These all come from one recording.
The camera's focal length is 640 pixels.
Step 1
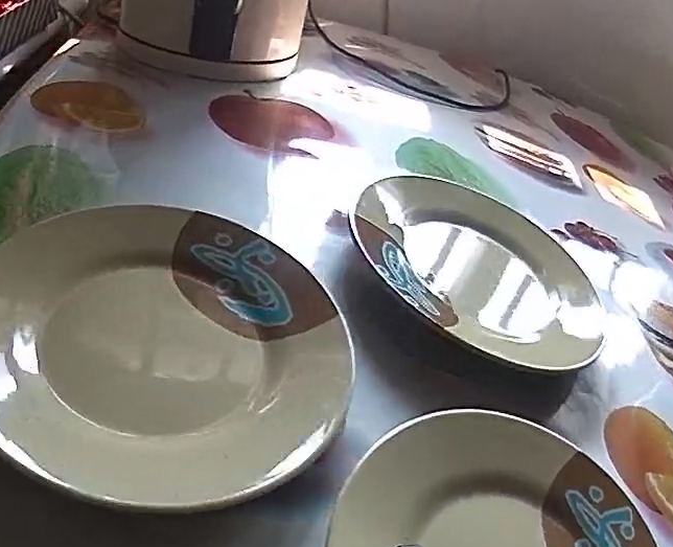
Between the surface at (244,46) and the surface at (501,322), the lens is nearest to the surface at (501,322).
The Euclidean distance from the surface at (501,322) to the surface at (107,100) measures 26.8 centimeters.
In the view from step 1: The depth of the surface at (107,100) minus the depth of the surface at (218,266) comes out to 11.6 centimeters.
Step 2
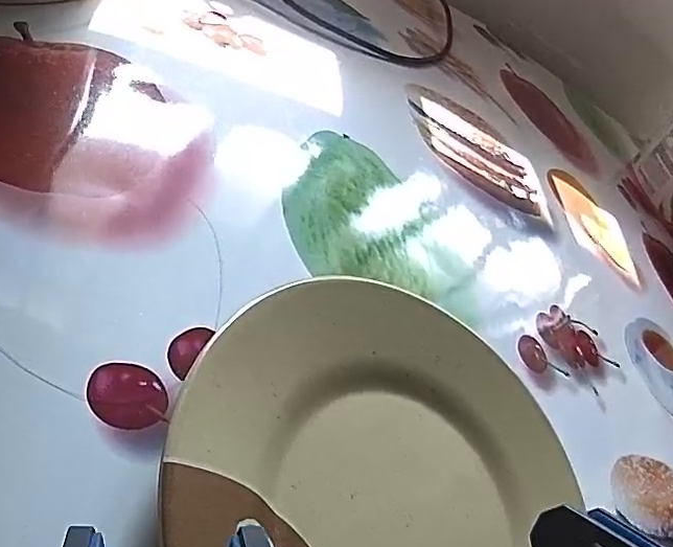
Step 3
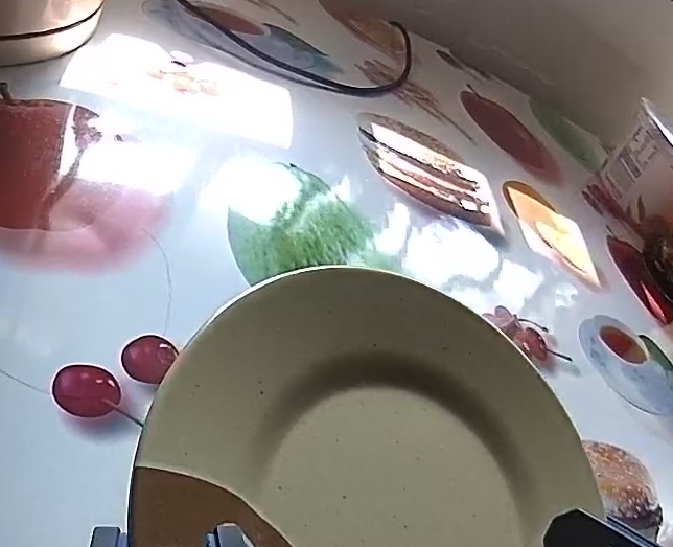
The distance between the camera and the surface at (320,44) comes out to 42.4 centimeters.
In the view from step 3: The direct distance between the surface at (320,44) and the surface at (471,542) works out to 34.9 centimeters.
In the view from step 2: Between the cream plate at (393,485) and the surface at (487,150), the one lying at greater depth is the surface at (487,150).
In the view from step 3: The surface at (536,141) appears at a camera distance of 52.5 centimeters.
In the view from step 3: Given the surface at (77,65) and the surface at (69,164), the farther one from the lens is the surface at (77,65).
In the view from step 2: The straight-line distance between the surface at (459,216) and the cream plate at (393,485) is 15.1 centimeters.
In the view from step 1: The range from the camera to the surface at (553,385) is 29.8 centimeters.
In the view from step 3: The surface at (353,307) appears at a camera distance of 17.4 centimeters.
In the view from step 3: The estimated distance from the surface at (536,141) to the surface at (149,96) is 35.2 centimeters.
